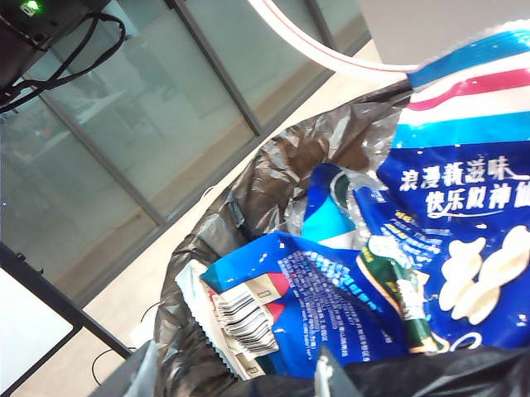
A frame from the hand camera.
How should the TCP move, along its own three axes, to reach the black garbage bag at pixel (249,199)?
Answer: left 0.9 cm, down 6.1 cm and forward 16.7 cm
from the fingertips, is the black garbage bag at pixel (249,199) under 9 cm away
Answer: no
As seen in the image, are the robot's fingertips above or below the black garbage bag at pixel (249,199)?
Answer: below
